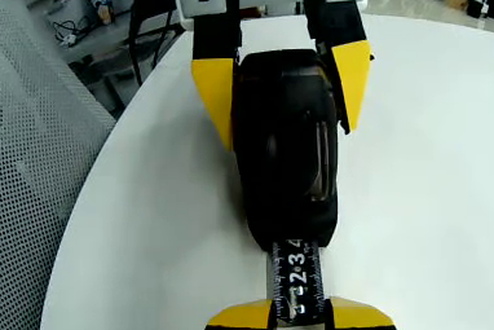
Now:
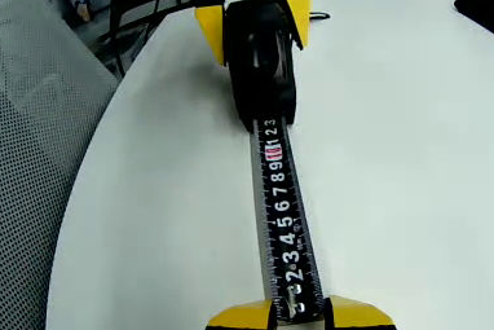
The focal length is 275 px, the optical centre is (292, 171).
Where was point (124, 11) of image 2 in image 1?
[144, 18]
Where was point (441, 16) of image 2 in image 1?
[493, 63]
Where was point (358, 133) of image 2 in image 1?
[407, 262]
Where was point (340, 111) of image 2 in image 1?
[386, 223]
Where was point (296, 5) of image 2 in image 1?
[348, 64]
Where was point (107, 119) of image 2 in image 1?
[93, 178]
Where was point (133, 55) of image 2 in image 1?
[153, 63]
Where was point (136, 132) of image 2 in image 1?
[121, 211]
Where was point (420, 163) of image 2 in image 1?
[475, 306]
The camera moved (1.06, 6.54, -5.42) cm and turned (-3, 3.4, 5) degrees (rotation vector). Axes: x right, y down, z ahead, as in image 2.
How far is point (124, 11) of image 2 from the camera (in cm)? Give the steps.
Match in image 1: (144, 18)
Lens distortion: too large to triangulate
Depth by eye ≈ 78.4 cm
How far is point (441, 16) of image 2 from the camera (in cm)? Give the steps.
Match in image 1: (493, 63)
Lens distortion: too large to triangulate
Depth by eye ≈ 37.6 cm
